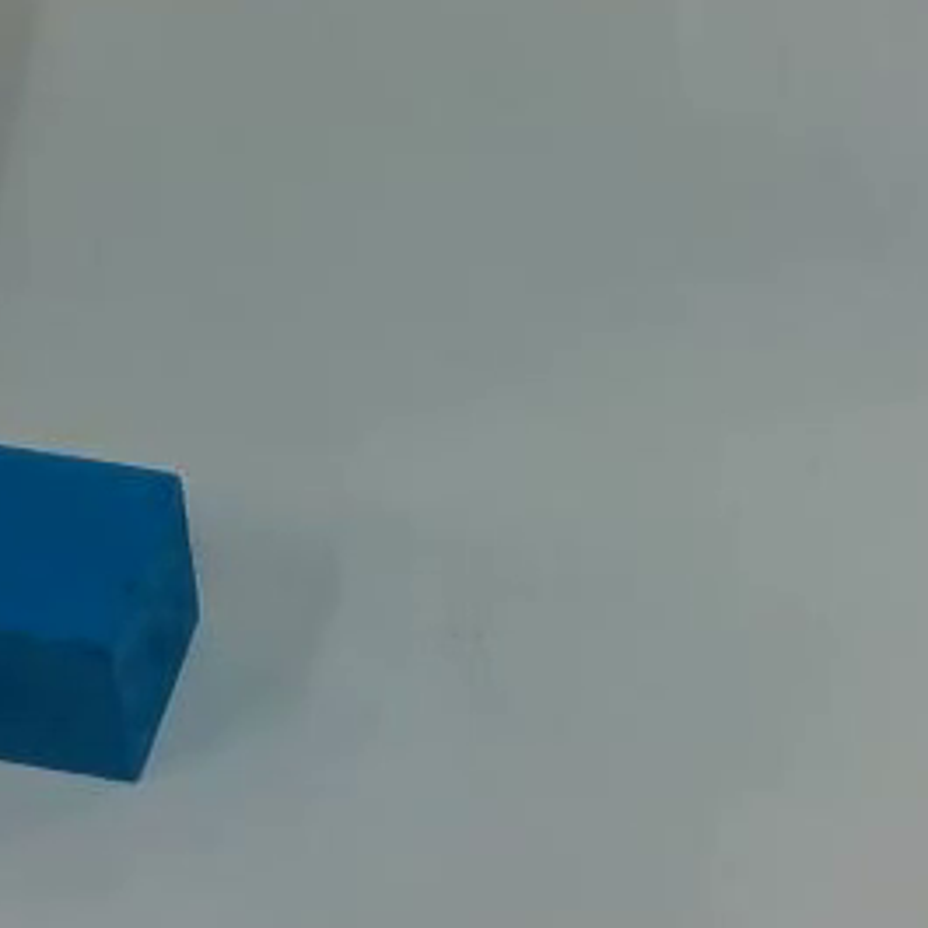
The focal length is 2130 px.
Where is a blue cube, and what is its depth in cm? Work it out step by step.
Pixel: (40, 611)
Opposite edges: (15, 760), (66, 457)
Span in pixels = √((66 − 15)² + (760 − 457)²) = 307 px
Physical span ≈ 6.7 cm
Depth = focal length × physical span / span in pixels = 2130 × 6.7 / 307 = 46.5 cm
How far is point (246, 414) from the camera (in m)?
0.538
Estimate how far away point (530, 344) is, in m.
0.554
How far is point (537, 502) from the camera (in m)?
0.519
